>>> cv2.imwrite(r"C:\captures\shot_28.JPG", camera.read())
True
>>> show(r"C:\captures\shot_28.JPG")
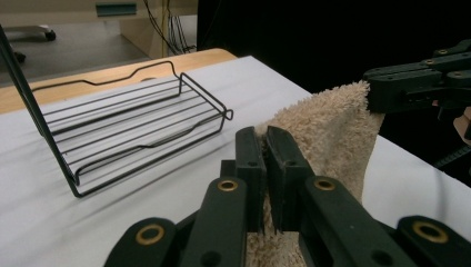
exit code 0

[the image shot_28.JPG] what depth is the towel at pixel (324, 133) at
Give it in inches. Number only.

5.5

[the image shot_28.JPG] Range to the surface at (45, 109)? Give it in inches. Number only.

12.7

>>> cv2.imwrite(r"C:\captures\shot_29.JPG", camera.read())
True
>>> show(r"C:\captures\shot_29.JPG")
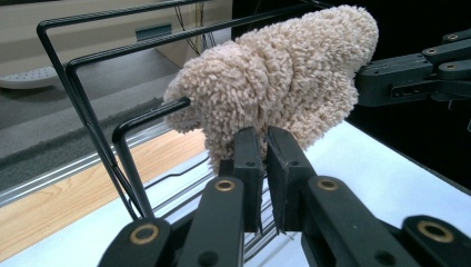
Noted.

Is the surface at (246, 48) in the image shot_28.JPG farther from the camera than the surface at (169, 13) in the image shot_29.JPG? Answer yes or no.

Yes.

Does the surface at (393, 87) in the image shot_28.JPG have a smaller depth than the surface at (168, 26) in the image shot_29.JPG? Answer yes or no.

Yes.

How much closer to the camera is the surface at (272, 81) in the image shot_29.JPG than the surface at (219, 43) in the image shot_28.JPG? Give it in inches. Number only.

51.9

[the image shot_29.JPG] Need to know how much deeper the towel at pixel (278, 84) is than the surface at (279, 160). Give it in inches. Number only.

1.8

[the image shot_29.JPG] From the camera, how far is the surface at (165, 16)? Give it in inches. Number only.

51.6

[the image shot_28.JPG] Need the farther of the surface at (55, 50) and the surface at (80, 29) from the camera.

surface at (80, 29)

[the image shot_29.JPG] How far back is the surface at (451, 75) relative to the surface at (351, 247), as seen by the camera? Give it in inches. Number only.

3.7

